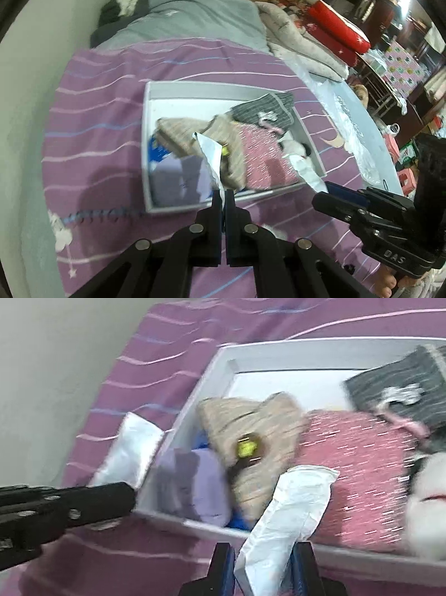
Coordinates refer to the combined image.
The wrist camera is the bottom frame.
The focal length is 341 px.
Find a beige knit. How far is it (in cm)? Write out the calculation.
Position in the image: (256, 426)
Opposite edges: (222, 466), (300, 436)
Size in pixels = sqrt((300 - 222)^2 + (466 - 436)^2) = 84 px
Physical size: about 5.7 cm
Distance from the camera = focal length * physical size / size in pixels = 341 * 5.7 / 84 = 23.1 cm
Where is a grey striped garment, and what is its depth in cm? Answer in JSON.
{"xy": [419, 391], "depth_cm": 21.2}
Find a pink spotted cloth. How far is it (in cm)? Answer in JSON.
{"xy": [359, 474], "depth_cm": 20.0}
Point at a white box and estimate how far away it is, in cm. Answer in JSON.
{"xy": [364, 563], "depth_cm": 17.9}
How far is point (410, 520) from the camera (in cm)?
17.2
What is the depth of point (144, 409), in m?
0.347
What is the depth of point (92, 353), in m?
0.510
